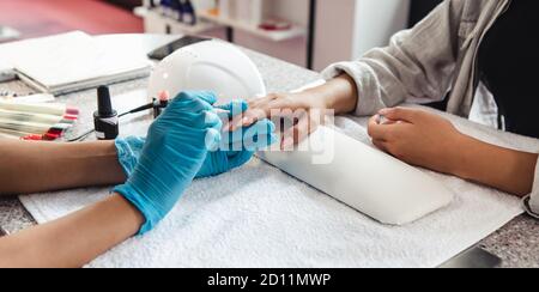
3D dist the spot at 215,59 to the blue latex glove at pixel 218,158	7 inches
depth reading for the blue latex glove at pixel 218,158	44 inches
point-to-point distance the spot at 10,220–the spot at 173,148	8 inches
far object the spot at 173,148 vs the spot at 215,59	the spot at 215,59
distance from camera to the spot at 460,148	45 inches
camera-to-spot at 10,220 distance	41 inches
